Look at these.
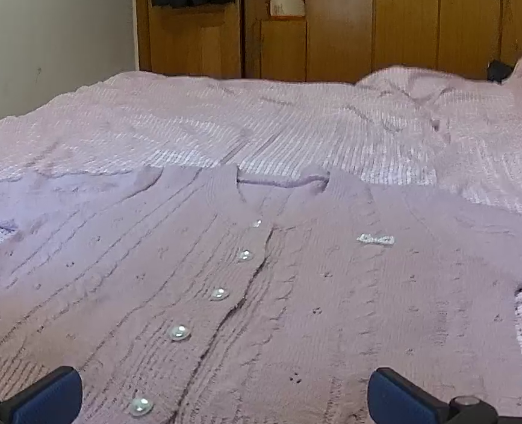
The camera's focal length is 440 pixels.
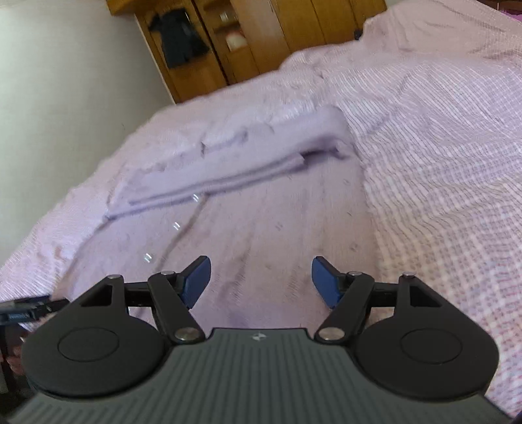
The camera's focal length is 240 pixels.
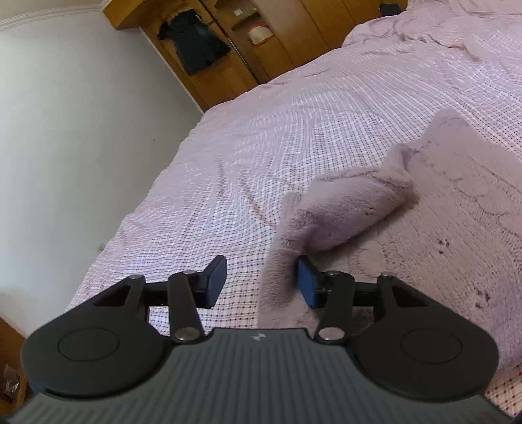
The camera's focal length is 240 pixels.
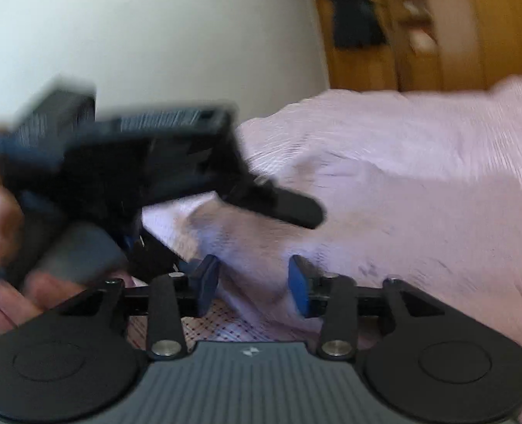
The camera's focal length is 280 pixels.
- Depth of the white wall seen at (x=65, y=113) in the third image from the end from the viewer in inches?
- Around 65.2 inches.
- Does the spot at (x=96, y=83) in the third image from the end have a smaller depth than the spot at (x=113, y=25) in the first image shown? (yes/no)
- Yes.
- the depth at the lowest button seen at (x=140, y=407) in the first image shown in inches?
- Around 8.3 inches.
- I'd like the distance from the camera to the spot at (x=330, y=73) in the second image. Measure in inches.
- Around 30.5 inches.
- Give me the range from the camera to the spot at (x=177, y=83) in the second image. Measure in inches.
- Around 131.5 inches.
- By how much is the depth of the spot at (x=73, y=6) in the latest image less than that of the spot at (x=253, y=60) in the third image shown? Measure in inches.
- 65.4 inches.
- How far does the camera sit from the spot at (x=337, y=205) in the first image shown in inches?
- Around 19.1 inches.
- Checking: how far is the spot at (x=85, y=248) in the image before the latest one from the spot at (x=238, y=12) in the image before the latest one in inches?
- Around 124.9 inches.
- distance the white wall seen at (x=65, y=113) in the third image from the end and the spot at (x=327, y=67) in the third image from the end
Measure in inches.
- Around 90.3 inches.
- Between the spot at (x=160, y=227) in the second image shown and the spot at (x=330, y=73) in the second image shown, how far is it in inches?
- Around 31.1 inches.
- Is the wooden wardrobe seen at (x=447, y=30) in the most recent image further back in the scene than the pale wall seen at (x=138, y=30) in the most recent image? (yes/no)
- Yes.
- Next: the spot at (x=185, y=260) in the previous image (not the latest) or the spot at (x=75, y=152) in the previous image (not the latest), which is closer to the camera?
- The spot at (x=185, y=260) in the previous image (not the latest).
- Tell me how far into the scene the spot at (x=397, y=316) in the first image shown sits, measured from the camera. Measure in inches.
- Around 11.9 inches.
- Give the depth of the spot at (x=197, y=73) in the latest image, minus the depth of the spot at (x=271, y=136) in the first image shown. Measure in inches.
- 46.9 inches.
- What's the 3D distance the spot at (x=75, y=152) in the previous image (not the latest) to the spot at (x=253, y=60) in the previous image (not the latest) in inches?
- Around 95.1 inches.
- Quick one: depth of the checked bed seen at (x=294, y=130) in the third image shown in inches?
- Around 18.4 inches.
